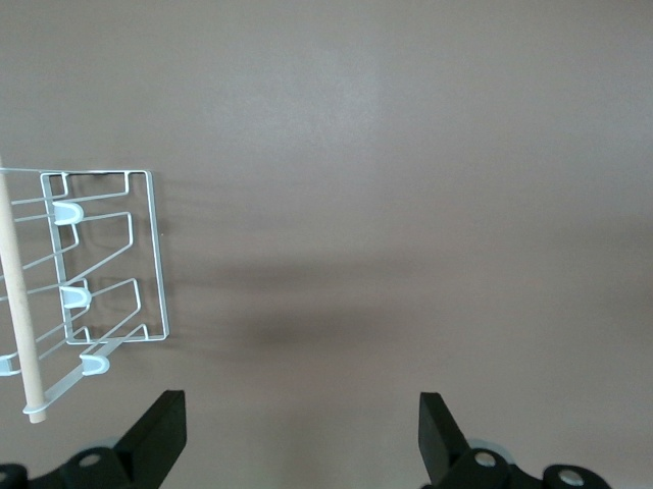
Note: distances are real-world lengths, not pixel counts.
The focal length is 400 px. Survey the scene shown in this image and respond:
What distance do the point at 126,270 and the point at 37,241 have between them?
4.56 inches

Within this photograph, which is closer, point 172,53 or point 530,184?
point 172,53

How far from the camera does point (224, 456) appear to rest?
1.894 ft

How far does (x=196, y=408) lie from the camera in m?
0.560

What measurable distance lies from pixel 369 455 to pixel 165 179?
485 millimetres

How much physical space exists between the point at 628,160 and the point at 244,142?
49.8 centimetres

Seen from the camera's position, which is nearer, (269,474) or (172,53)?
(172,53)

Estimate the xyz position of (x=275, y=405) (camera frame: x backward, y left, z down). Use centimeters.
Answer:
(-56.4, 7.7, 22.5)

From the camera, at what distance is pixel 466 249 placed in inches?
20.82

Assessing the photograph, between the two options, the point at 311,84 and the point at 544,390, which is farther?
the point at 544,390

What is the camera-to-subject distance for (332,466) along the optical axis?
0.587 metres

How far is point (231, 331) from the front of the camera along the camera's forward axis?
0.538 metres

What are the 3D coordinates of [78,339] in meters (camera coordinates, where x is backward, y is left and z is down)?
(-0.527, 0.338, 0.122)

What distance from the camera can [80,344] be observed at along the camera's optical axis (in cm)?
52.4

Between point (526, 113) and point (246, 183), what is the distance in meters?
0.366

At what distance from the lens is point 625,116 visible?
0.503 m

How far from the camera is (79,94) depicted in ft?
1.543

